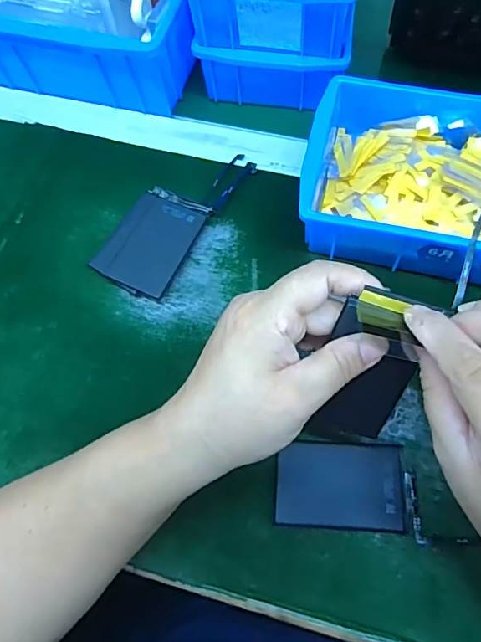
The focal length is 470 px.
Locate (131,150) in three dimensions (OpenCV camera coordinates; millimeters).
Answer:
(-97, -152, 407)

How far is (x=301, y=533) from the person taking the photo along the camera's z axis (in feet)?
0.983

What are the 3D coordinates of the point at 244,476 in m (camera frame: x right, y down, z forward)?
(0.003, 0.094, 0.309)

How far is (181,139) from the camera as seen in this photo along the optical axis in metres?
0.410

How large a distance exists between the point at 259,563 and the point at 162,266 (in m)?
0.201

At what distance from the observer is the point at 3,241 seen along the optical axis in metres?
0.385

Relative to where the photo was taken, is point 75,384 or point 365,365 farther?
point 75,384

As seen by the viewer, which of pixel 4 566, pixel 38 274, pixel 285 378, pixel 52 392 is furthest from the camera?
pixel 38 274

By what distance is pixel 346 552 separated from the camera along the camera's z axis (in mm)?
294

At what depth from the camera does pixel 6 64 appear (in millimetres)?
415

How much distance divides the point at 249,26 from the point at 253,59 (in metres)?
0.029

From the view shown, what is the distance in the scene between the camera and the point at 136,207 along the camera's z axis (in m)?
0.378

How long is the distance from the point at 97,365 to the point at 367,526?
0.203 metres

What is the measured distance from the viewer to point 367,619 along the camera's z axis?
28.3 cm

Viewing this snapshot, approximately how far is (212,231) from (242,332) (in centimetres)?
18.1

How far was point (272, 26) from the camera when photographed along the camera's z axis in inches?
13.21

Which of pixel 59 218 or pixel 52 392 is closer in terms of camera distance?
pixel 52 392

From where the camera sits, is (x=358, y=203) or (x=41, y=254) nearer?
(x=358, y=203)

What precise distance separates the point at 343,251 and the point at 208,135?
0.172 m

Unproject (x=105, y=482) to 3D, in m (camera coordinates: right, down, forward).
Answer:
(-0.060, 0.071, 0.230)

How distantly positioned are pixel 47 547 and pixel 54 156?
0.311m

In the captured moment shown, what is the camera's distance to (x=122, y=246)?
14.36 inches

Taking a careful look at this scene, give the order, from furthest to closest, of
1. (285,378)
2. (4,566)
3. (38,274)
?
1. (38,274)
2. (4,566)
3. (285,378)
